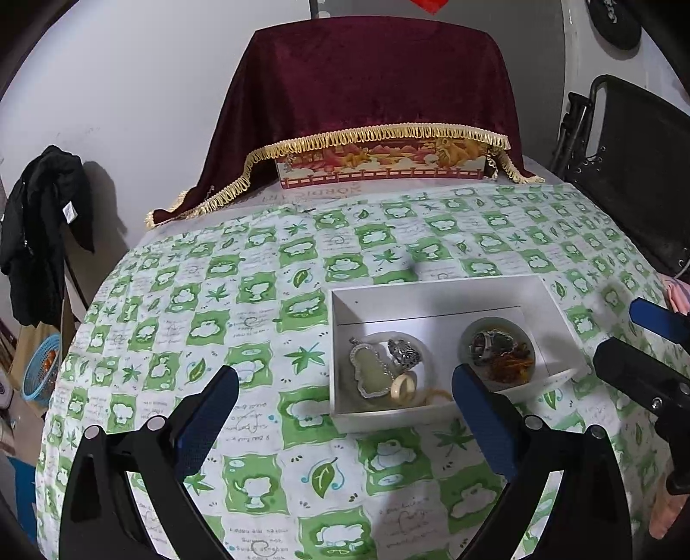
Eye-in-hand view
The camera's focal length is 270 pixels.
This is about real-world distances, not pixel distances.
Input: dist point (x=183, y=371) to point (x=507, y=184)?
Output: 60.6 cm
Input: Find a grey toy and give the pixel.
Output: I can't spot any grey toy.
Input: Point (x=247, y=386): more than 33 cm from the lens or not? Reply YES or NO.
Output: NO
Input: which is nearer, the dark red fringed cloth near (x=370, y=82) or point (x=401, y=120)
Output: the dark red fringed cloth near (x=370, y=82)
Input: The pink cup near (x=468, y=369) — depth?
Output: I don't see the pink cup anywhere in the frame.
